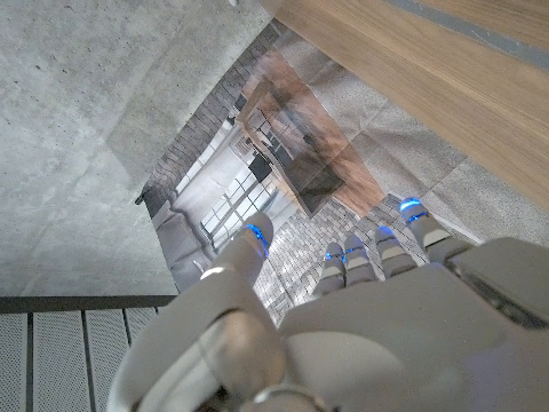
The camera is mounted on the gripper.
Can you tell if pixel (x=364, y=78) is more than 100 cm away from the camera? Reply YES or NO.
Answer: NO
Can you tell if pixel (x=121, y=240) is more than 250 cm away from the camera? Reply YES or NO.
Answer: NO
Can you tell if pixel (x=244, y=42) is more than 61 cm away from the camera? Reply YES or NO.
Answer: YES
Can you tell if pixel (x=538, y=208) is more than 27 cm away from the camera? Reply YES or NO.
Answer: YES
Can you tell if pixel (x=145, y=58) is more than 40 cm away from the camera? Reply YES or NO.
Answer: YES
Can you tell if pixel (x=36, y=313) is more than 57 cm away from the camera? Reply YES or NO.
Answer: YES
